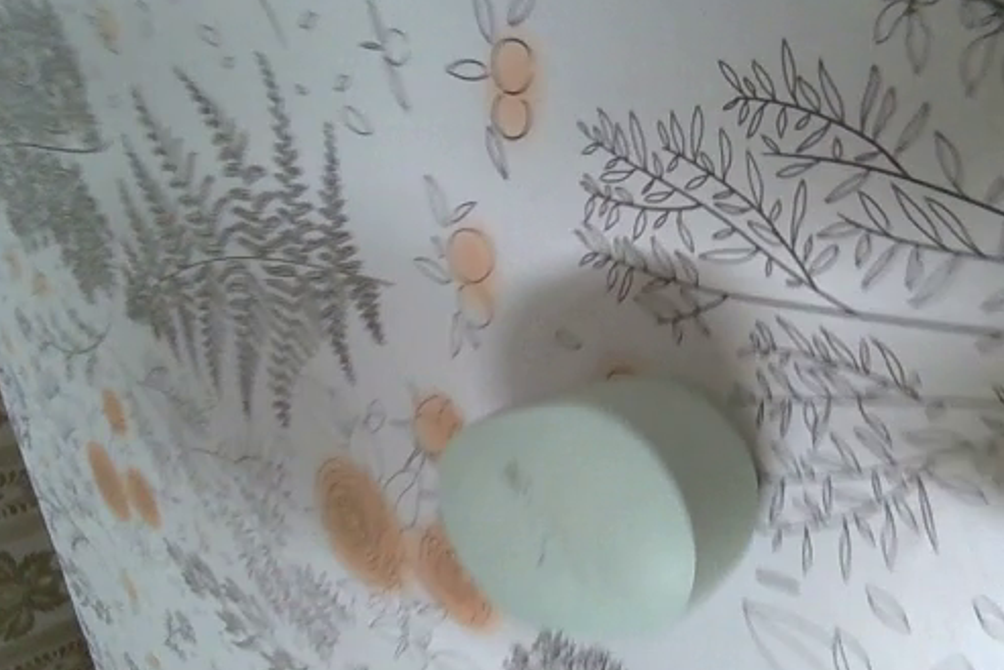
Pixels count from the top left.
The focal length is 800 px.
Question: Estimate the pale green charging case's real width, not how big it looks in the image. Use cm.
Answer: 3.8 cm

